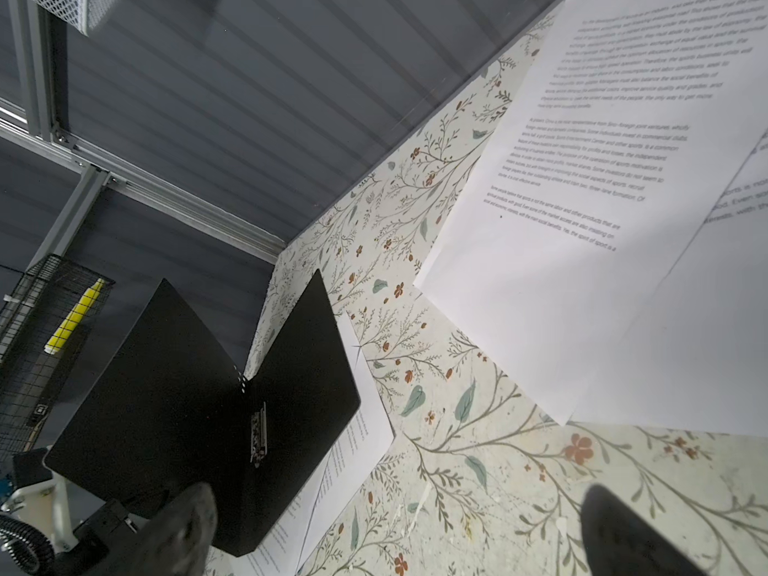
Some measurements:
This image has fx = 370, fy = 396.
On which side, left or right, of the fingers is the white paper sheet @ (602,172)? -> right
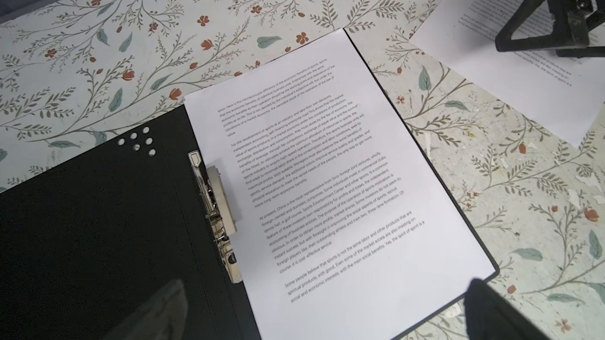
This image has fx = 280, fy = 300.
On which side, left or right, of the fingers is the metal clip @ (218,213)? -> left
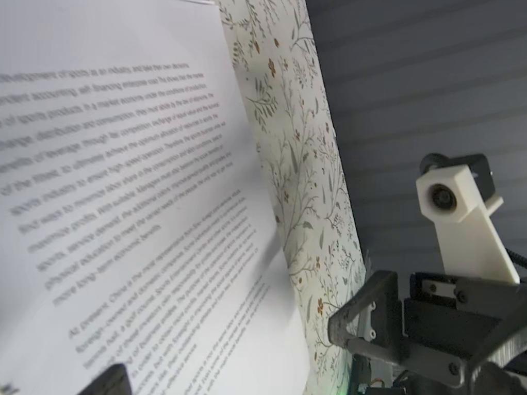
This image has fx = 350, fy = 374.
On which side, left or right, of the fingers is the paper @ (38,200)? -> left
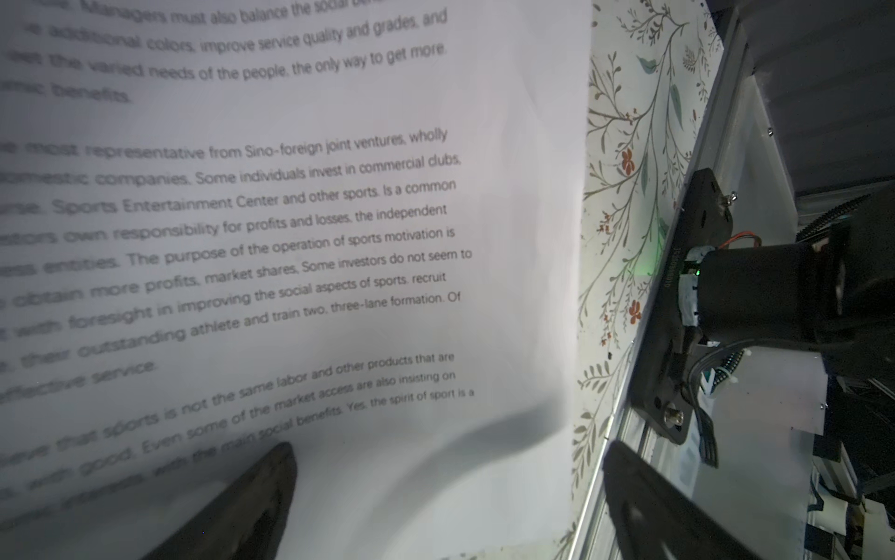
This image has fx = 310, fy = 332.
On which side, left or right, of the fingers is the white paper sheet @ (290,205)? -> left
